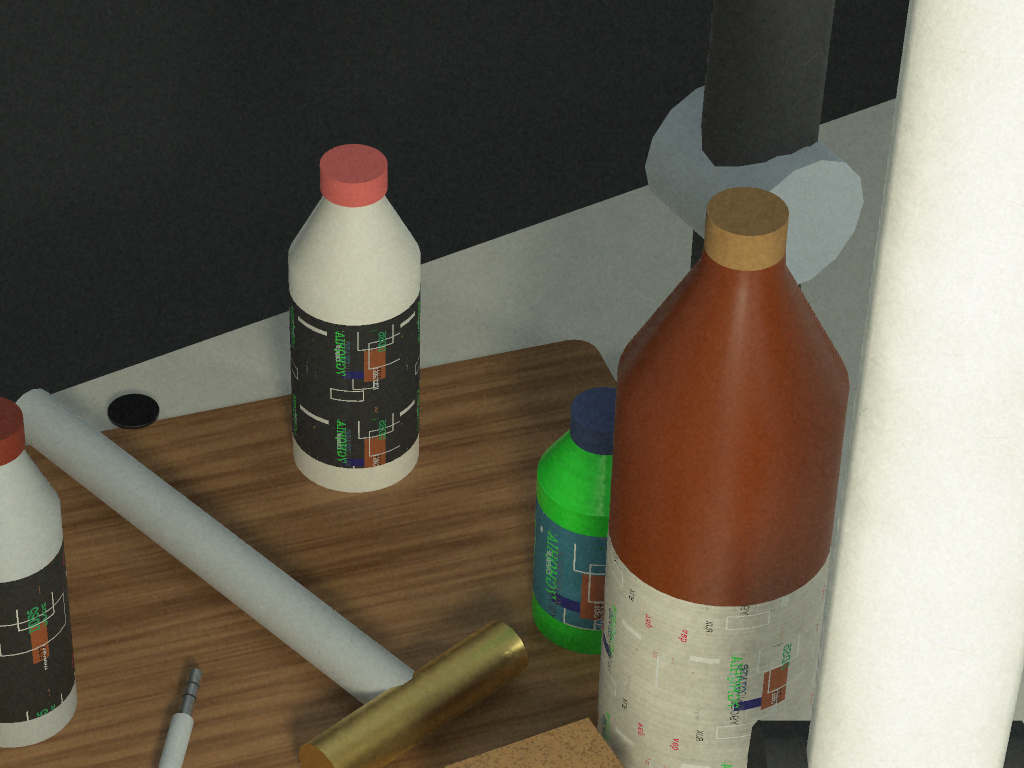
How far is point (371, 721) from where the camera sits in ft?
4.51

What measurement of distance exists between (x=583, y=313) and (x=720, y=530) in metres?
0.42

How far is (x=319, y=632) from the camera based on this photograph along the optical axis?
4.654 feet

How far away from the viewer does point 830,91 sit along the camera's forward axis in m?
2.23

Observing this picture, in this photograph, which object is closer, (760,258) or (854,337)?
(760,258)

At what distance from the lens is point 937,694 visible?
3.277 feet

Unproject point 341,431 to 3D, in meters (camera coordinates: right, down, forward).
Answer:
(-0.079, 0.022, 1.502)

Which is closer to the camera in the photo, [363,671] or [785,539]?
[785,539]

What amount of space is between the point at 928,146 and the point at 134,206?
113.7 centimetres

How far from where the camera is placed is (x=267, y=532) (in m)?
1.50

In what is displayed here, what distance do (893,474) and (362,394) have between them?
0.57 m

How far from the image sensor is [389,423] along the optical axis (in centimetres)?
150.5

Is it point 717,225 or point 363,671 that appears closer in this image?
point 717,225

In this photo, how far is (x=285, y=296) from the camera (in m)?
2.06

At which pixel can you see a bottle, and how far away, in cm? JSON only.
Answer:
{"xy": [354, 330], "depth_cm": 146.3}

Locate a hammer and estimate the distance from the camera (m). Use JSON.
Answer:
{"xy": [285, 604], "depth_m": 1.431}

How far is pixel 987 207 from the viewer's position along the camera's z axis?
34.03 inches

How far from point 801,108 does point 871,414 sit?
0.48 metres

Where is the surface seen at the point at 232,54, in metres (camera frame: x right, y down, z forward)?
(-0.165, -0.195, 1.923)
